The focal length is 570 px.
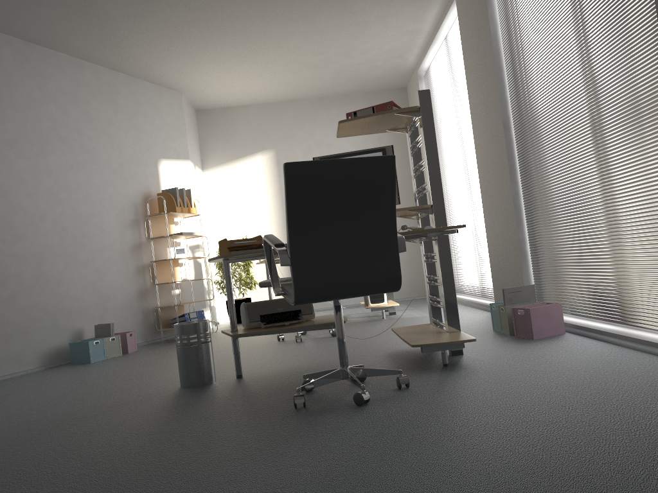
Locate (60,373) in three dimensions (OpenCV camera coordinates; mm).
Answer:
(-2149, 1022, 4565)

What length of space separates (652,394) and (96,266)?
197 inches

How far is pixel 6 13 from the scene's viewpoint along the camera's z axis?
471 centimetres

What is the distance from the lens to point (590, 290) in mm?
3473

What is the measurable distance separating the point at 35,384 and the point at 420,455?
11.3 ft

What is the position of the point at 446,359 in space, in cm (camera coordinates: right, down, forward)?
(62, 60, 302)

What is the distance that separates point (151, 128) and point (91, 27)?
5.27 feet

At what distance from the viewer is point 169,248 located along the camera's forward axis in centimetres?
609

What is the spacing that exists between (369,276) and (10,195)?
12.6ft

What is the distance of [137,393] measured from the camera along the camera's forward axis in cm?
332

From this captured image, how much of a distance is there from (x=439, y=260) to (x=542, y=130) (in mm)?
1333

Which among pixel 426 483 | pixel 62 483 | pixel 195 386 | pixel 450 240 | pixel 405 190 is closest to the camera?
pixel 426 483

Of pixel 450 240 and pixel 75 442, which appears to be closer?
pixel 75 442

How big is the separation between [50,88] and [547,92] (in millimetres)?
4446

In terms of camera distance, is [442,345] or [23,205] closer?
[442,345]

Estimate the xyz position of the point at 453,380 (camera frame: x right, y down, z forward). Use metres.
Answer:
(0.58, 0.63, 2.68)

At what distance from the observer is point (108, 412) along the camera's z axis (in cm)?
289

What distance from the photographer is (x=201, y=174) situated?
788cm

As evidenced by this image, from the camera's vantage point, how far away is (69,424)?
8.91 ft

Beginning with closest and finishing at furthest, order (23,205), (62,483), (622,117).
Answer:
(62,483) < (622,117) < (23,205)

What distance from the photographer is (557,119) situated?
3.64 m

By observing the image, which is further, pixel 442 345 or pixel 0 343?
pixel 0 343

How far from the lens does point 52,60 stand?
5.48 meters
